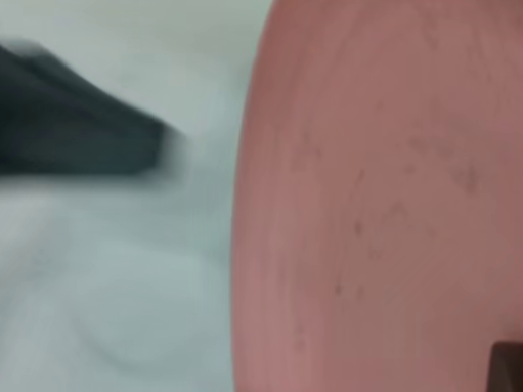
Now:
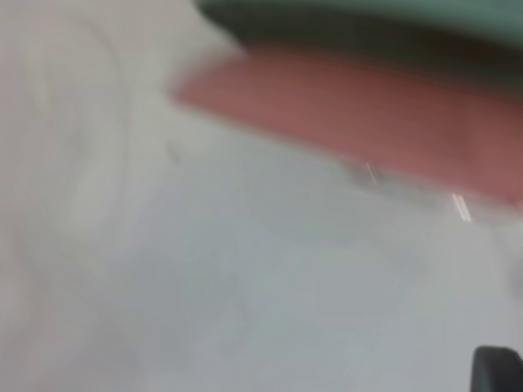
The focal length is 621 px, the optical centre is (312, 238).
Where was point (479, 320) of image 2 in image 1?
out of view
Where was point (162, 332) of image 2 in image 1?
out of view
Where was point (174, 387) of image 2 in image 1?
out of view
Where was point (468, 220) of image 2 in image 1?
out of view
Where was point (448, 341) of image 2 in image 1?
out of view
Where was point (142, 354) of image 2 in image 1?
out of view
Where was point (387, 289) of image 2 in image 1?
out of view
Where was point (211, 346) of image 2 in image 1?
out of view
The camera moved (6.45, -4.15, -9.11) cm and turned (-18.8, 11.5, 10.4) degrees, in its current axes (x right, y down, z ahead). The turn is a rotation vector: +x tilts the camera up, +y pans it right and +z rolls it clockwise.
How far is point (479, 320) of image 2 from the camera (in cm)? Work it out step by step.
In image 1: out of view, so can't triangulate
Depth by eye ≈ 35.4 cm
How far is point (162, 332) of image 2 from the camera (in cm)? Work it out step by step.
In image 1: out of view, so can't triangulate
Depth by eye ≈ 42.4 cm
